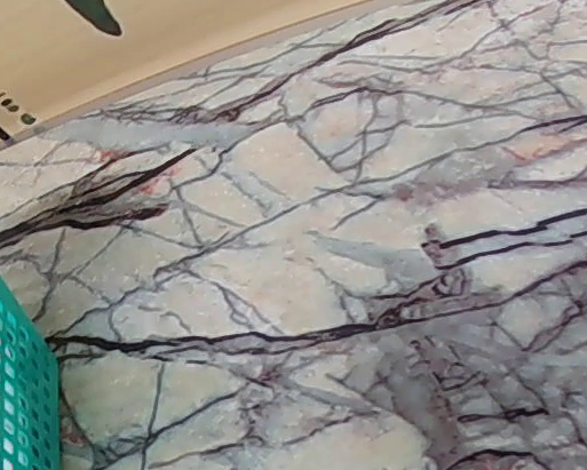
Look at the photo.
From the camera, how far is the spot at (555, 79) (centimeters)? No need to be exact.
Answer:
39 centimeters
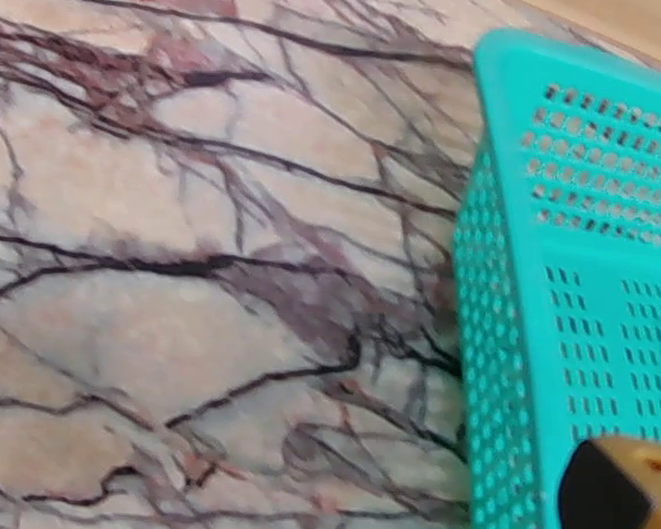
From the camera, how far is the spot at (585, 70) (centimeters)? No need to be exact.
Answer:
32 centimeters
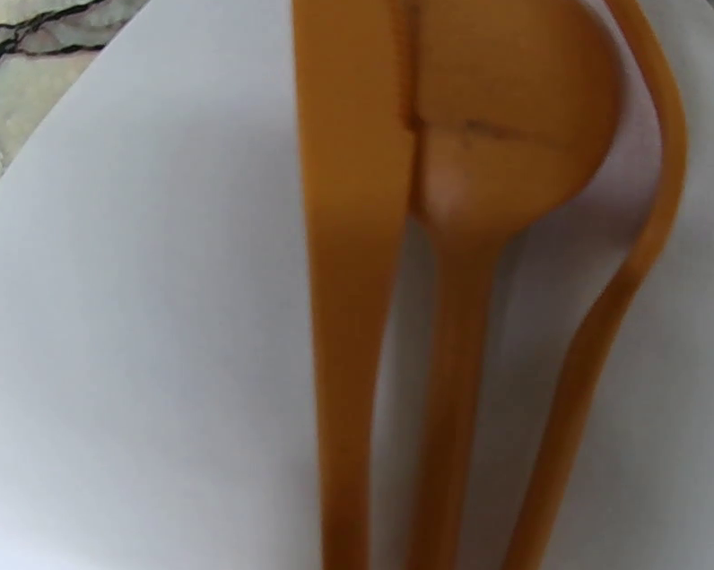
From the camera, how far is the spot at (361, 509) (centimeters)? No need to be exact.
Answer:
8 centimeters
